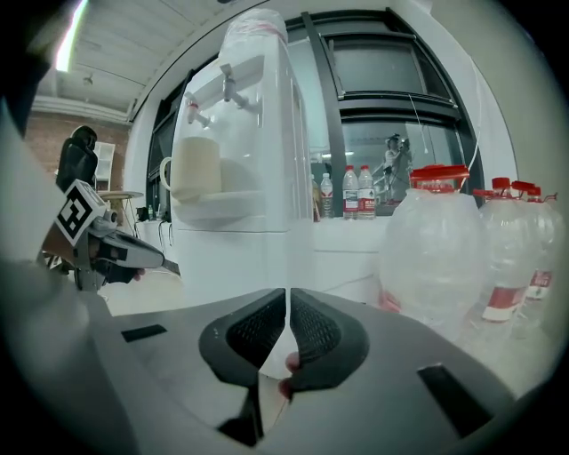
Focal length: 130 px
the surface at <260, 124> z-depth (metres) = 0.201
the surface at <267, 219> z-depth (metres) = 0.184
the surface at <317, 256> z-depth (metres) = 0.458
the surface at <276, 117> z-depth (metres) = 0.167
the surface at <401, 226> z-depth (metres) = 0.229
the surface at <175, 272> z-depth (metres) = 0.841
